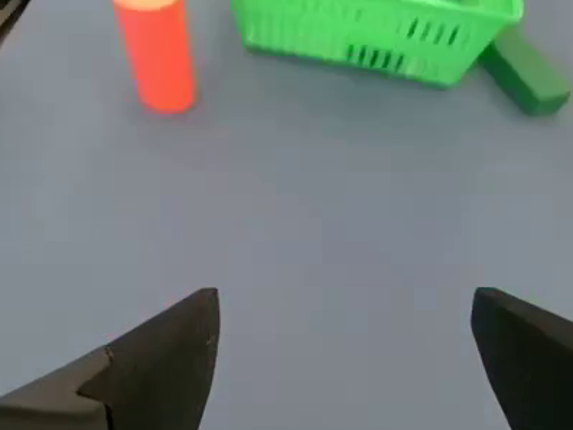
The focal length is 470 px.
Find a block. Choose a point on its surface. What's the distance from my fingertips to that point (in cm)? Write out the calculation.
Where the fingertips would meet: pixel (344, 307), depth ≈ 10.9 cm
Block: pixel (531, 80), depth ≈ 26.0 cm
Forward = object depth − fingertip depth = 26.0 − 10.9 = 15.1 cm
Right of the fingertips ≈ 11.9 cm
Down from the fingertips ≈ -10.1 cm
Distance = √(forward² + right² + down²) = √(15.1² + 11.9² + (-10.1)²) = 21.7 cm
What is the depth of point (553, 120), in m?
0.265
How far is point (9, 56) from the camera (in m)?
0.256
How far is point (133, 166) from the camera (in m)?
0.225
